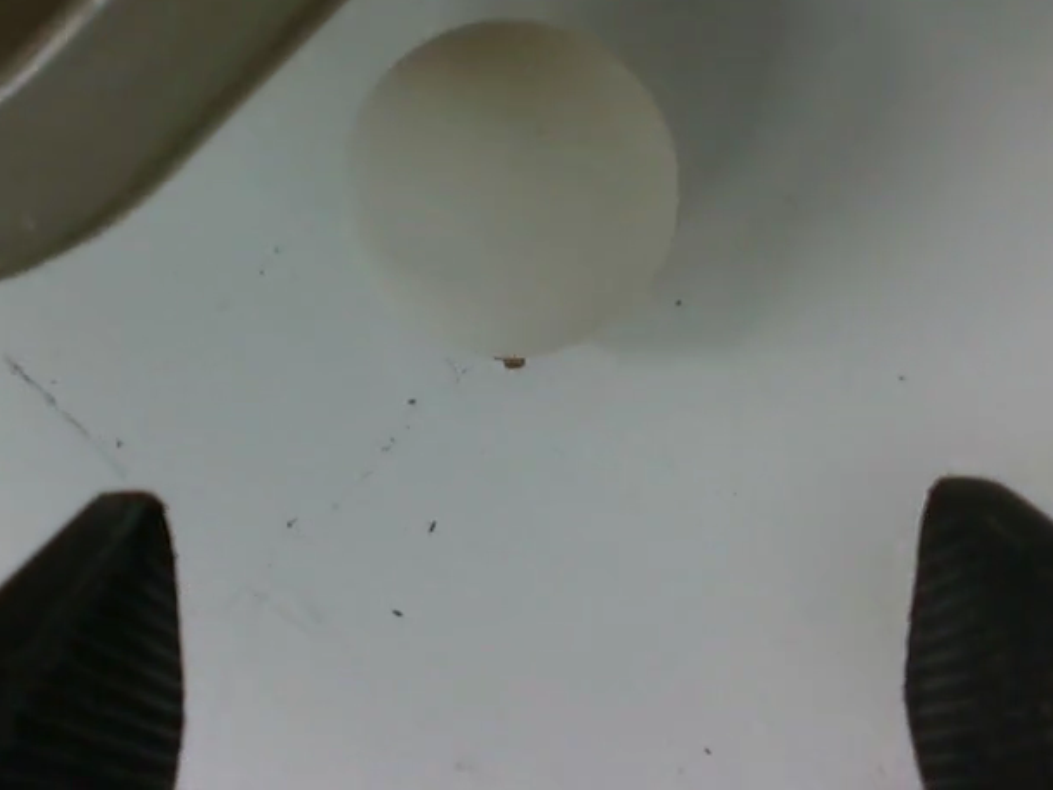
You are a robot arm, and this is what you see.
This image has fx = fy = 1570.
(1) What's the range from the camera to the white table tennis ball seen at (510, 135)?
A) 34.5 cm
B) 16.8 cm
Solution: B
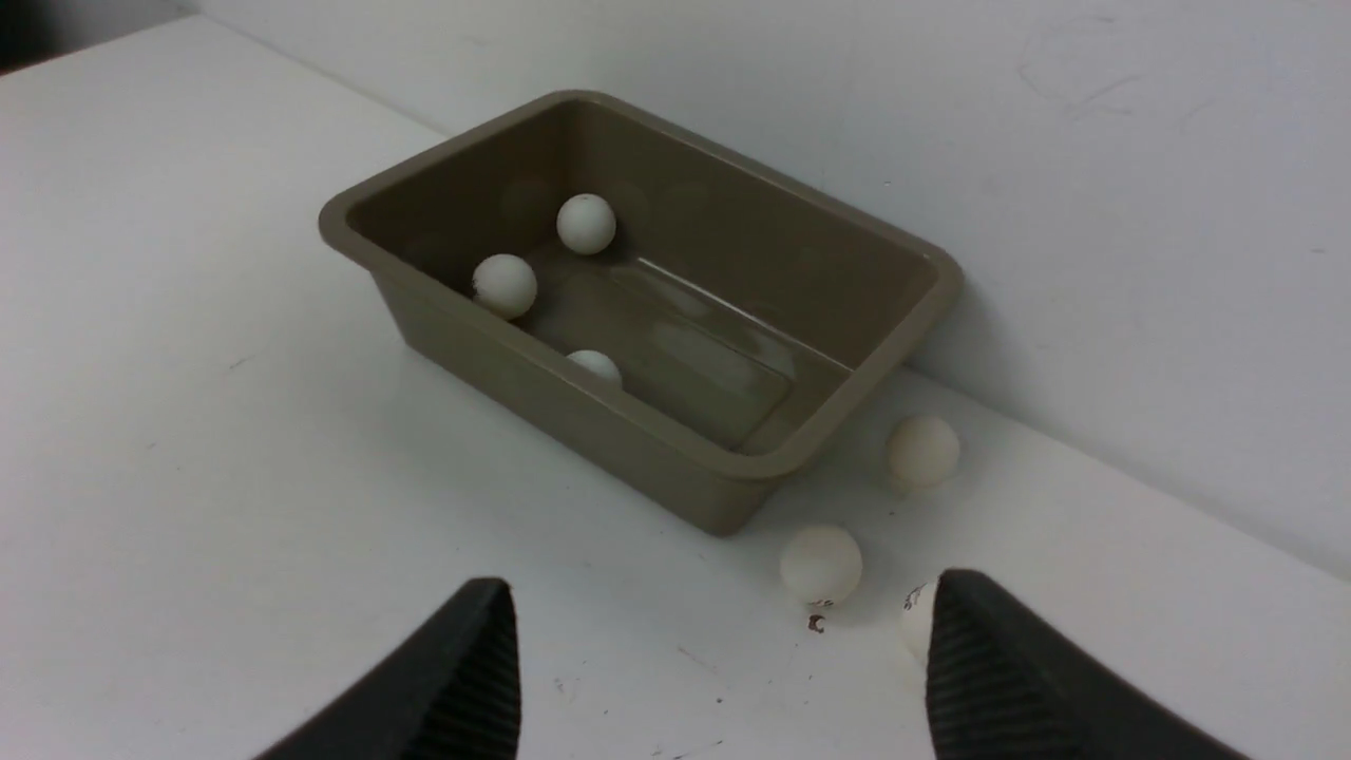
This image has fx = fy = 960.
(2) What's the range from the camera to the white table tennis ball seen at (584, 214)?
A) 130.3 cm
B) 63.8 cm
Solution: B
